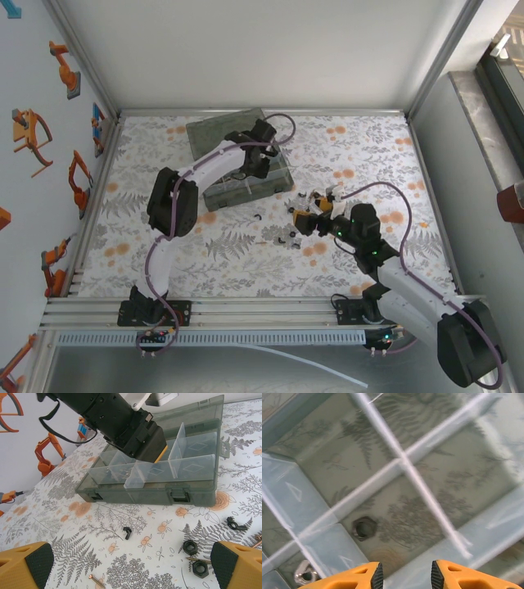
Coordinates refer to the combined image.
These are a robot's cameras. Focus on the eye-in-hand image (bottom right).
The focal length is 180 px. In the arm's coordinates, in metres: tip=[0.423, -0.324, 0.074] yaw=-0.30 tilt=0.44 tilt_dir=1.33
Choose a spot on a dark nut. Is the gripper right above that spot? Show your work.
Dark nut: pixel (364, 528)
Where the gripper would land: (409, 543)
Error right in the image ≈ -0.039 m
Error up in the image ≈ 0.014 m
Image right, in the arm's axes = (cos(yaw), sin(yaw)) = (cos(-0.30), sin(-0.30)) = (0.955, -0.296)
Image up, in the arm's axes = (-sin(yaw), cos(yaw)) = (0.296, 0.955)
Move = error right × image right + error up × image up = -0.039 × (0.955, -0.296) + 0.014 × (0.296, 0.955) = (-0.033, 0.025) m
Target = tip + move = (0.423, -0.324) + (-0.033, 0.025) = (0.390, -0.299) m
Distance to move = √((-0.033)² + 0.025²) = 0.041 m
Lined up (within 0.02 m)? 0.041 ≥ 0.02, so no
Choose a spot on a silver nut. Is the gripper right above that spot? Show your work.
Silver nut: pixel (305, 572)
Where the gripper would land: (409, 543)
Error right in the image ≈ -0.088 m
Error up in the image ≈ -0.022 m
Image right, in the arm's axes = (cos(yaw), sin(yaw)) = (cos(-0.30), sin(-0.30)) = (0.955, -0.296)
Image up, in the arm's axes = (-sin(yaw), cos(yaw)) = (0.296, 0.955)
Move = error right × image right + error up × image up = -0.088 × (0.955, -0.296) + (-0.022) × (0.296, 0.955) = (-0.091, 0.005) m
Target = tip + move = (0.423, -0.324) + (-0.091, 0.005) = (0.332, -0.319) m
Distance to move = √((-0.091)² + 0.005²) = 0.091 m
Lined up (within 0.02 m)? 0.091 ≥ 0.02, so no
